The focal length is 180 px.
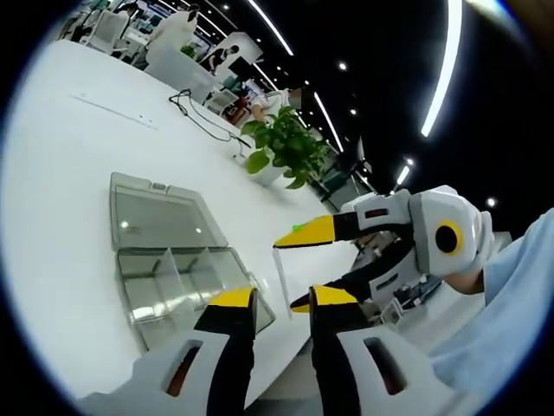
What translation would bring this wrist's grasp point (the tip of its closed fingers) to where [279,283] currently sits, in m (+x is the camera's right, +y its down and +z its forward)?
(-0.009, 0.096, 0.229)

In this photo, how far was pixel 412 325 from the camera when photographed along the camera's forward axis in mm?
1398

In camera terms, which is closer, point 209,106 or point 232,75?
point 209,106

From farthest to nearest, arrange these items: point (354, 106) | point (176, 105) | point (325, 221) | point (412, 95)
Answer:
point (354, 106), point (412, 95), point (176, 105), point (325, 221)

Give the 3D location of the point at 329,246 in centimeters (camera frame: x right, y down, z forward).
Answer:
(23.4, 19.6, 86.4)

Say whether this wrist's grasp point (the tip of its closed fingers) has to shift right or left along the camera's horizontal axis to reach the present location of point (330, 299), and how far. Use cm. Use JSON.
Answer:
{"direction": "right", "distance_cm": 2.3}

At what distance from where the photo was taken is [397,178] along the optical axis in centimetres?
438.8

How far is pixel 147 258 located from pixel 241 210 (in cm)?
31.2

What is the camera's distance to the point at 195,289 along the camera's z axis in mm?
193

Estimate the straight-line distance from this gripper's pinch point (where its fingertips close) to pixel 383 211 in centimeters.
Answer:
10.3

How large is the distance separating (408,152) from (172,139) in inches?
178.36

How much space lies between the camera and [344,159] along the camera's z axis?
206.5 cm

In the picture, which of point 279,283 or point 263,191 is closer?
point 279,283

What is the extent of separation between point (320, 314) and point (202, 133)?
27.28 inches

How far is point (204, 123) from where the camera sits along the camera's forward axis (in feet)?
2.305

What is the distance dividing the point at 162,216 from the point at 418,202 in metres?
0.282

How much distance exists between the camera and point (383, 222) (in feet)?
0.455

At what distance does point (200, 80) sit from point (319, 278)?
1.215 meters

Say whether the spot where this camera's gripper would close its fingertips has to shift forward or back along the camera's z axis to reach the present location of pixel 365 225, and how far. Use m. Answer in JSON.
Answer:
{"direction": "forward", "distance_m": 0.022}

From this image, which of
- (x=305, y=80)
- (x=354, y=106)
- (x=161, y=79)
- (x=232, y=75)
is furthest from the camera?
(x=305, y=80)

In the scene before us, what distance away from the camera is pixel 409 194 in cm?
14.0

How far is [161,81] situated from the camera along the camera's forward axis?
2.223 ft

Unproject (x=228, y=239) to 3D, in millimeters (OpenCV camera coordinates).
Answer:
(-99, 61, 325)

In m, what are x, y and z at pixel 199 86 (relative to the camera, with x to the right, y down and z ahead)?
(-0.508, -0.743, 0.866)

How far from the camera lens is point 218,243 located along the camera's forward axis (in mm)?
247

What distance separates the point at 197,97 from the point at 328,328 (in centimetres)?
123.0

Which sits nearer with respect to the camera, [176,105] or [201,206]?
[201,206]
